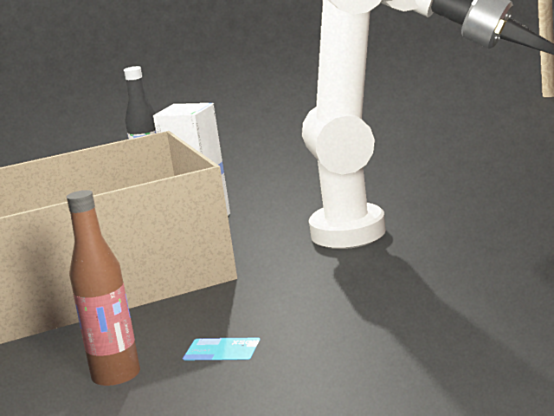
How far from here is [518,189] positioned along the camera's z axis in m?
1.68

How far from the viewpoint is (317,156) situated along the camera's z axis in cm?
149.7

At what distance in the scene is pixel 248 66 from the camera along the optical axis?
2.96 metres

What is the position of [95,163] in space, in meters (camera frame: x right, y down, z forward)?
(-0.286, -0.070, 1.625)

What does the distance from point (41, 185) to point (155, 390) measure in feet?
1.72

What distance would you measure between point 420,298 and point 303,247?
10.81 inches

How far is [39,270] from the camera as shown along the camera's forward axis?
1.37 m

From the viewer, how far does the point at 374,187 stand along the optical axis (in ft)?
5.87

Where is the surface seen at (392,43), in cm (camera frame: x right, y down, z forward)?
(33.6, -47.7, 299.4)

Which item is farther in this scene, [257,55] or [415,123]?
[257,55]

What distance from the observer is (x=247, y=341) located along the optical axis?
128.6cm

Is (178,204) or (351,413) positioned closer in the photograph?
(351,413)

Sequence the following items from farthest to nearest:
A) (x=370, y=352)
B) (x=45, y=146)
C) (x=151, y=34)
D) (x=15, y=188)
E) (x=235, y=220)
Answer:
(x=151, y=34) → (x=45, y=146) → (x=235, y=220) → (x=15, y=188) → (x=370, y=352)

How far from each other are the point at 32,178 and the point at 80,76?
1608 mm

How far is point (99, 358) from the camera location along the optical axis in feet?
3.99

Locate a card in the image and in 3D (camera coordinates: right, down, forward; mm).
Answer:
(222,348), at (-68, 174, 1276)

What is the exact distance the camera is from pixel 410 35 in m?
3.08

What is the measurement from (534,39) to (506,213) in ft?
0.88
